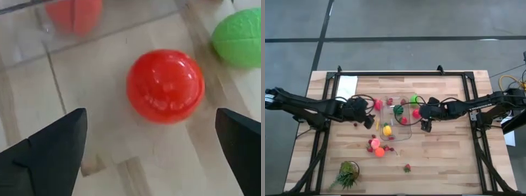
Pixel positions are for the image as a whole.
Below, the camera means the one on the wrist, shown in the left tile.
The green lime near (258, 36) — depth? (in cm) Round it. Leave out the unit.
17

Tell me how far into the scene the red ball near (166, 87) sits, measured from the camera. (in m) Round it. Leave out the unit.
0.15

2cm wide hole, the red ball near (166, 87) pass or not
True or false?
False

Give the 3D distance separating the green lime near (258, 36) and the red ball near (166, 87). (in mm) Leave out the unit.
80

